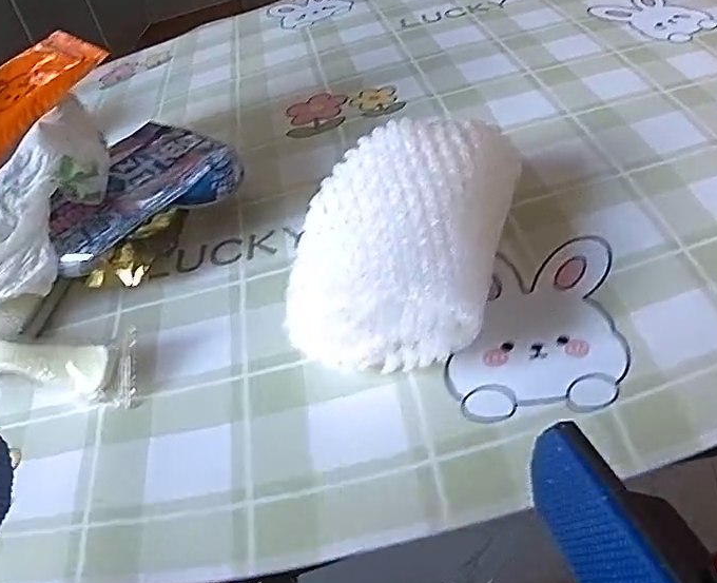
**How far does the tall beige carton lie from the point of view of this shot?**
not visible

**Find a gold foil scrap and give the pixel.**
131,261

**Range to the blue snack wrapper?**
327 millimetres

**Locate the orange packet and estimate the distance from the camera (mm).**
18,107, 297 millimetres

